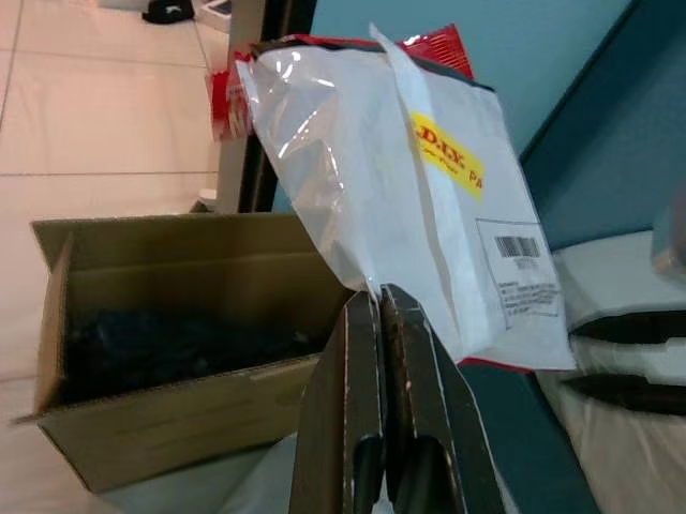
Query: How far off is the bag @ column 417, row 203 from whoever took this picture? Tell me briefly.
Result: Relative to the camera, the bag @ column 417, row 203 sits at a depth of 13.4 cm.
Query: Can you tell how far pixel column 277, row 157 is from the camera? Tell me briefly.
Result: Pixel column 277, row 157 has a depth from the camera of 12.2 cm.
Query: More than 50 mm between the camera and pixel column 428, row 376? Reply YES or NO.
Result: YES.
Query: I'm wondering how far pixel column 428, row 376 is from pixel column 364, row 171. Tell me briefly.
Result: Pixel column 364, row 171 and pixel column 428, row 376 sit about 6.6 cm from each other.
